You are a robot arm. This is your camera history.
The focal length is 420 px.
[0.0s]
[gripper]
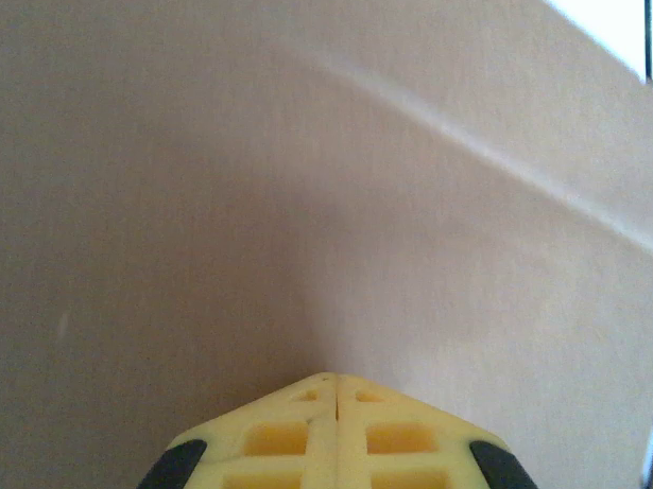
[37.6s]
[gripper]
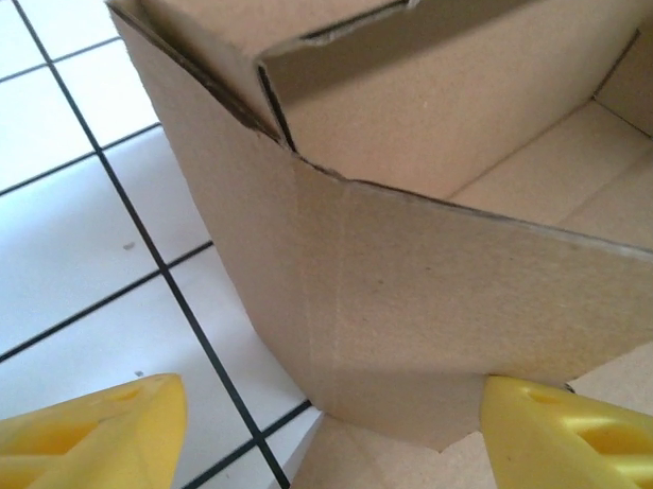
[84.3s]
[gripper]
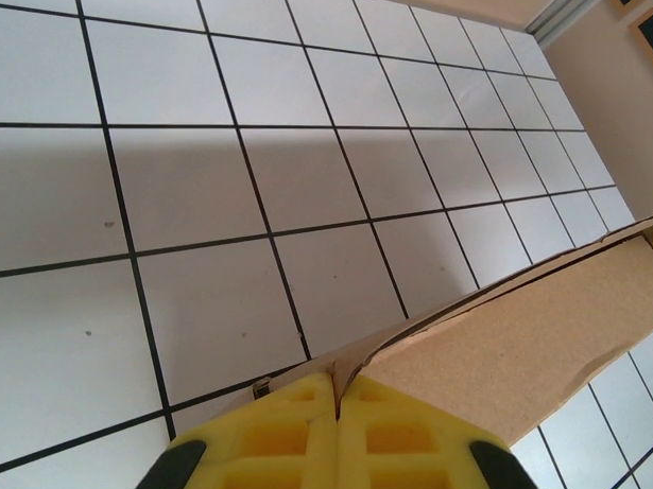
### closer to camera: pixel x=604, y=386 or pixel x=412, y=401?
Pixel x=412, y=401.

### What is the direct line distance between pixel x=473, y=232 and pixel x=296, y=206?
202 mm.

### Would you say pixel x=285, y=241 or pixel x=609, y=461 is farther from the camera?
Pixel x=609, y=461.

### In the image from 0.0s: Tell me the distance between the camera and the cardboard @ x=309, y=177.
98 mm.

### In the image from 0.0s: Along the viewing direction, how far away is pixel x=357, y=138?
102 mm.

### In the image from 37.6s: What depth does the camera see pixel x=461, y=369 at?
95 mm.

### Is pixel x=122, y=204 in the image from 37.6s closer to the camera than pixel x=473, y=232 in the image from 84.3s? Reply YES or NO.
YES.

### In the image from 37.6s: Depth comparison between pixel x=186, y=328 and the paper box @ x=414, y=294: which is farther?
Pixel x=186, y=328.

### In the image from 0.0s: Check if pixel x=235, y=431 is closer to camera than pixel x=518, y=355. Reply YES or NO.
YES.

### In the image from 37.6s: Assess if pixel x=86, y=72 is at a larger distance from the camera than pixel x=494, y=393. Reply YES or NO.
YES.

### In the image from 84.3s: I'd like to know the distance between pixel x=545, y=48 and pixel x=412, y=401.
879 mm.

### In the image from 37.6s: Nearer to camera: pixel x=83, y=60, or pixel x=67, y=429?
Pixel x=67, y=429.

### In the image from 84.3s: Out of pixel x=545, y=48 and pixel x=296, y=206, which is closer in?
Pixel x=296, y=206.

